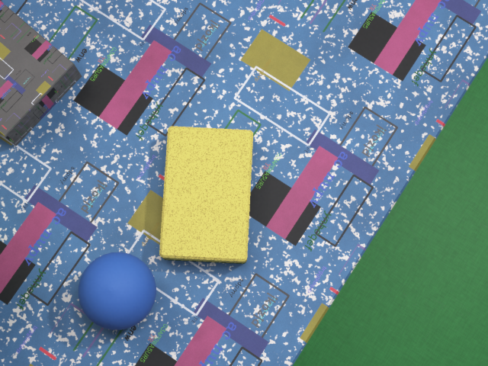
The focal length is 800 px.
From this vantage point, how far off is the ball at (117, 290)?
62.2 cm
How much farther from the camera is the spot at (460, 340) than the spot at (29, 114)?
74.4 cm
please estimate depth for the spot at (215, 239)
66.4 cm
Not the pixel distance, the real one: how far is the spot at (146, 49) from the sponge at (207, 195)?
15.2 cm
